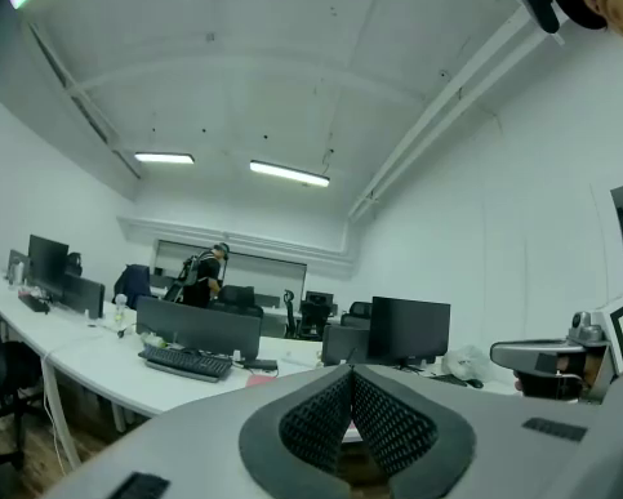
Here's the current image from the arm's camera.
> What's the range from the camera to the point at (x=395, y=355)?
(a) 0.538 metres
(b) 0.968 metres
b
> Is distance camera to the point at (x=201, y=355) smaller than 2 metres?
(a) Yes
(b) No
a
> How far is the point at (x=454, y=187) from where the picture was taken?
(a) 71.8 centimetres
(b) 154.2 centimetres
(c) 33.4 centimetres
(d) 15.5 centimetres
b
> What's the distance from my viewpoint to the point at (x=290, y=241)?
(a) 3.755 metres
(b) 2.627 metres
a
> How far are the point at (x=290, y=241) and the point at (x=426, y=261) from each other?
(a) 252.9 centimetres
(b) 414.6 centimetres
a
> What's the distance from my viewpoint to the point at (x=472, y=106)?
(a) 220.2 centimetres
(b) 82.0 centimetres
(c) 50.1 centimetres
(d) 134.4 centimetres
d
